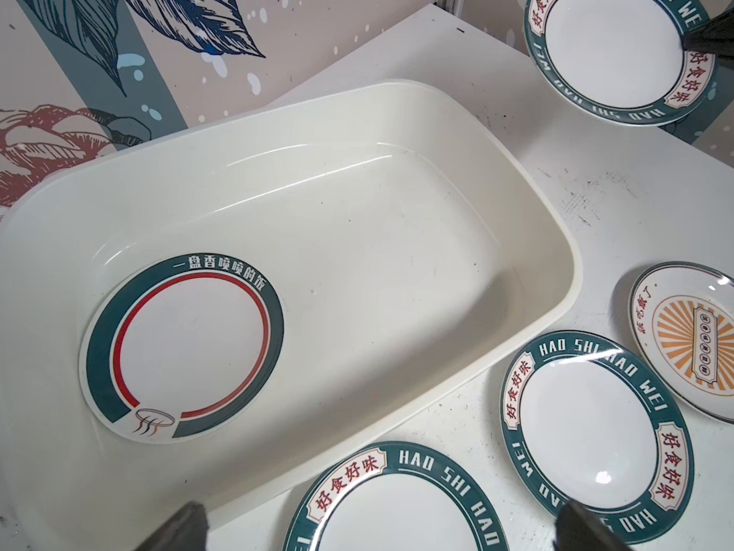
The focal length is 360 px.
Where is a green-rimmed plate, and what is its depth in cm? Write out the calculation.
Location: (597, 440)
Opposite edges: (501, 396), (693, 469)
Apparent span = sqrt((693 - 501)**2 + (469 - 396)**2) = 205 px
Physical span ~ 18.0 cm
Distance from the camera = focal length * physical span / apparent span = 360 * 18.0 / 205 = 31.6 cm
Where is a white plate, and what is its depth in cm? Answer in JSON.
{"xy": [714, 340], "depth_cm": 40.3}
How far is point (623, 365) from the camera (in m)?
0.37
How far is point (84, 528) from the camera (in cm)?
22.7
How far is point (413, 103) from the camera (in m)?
0.43
